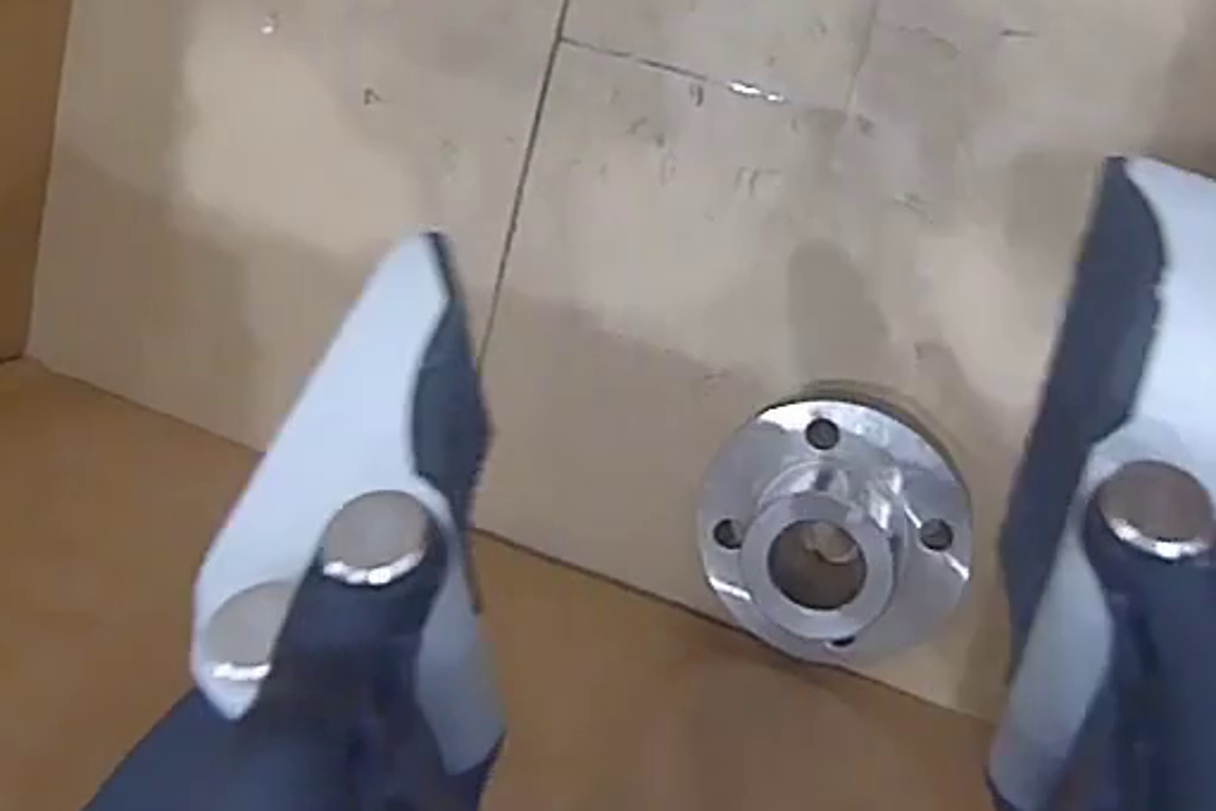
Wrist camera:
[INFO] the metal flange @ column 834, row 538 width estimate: 0.056 meters
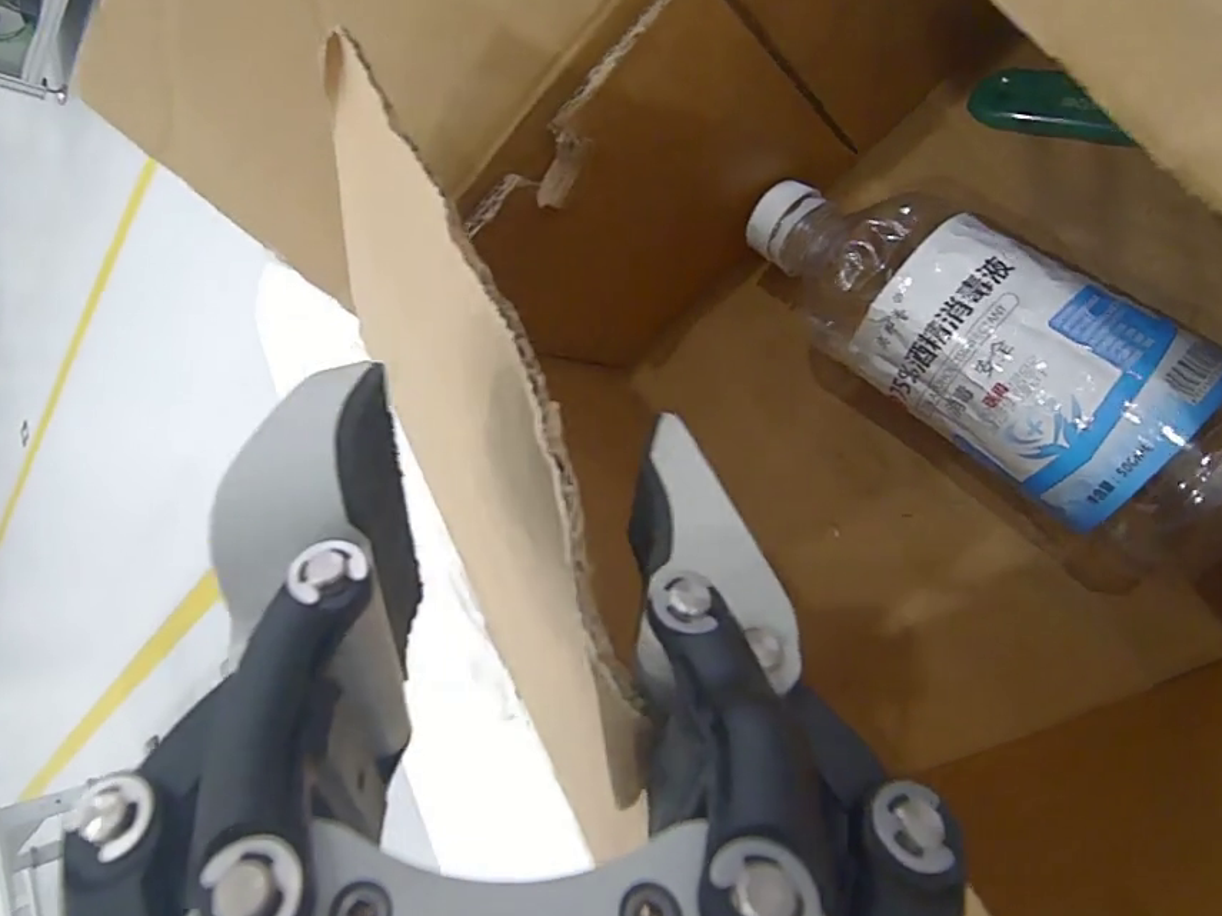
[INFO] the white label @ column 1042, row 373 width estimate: 0.060 meters
